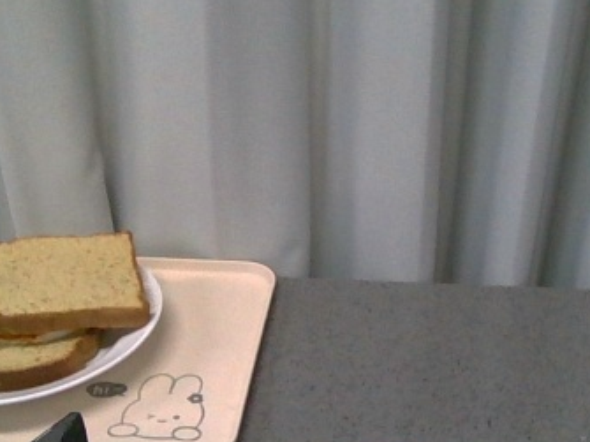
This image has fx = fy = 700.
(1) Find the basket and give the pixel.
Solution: no basket visible
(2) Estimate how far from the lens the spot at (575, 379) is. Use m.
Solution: approximately 0.539 m
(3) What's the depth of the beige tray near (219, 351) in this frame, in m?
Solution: approximately 0.578 m
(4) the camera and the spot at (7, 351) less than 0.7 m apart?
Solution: yes
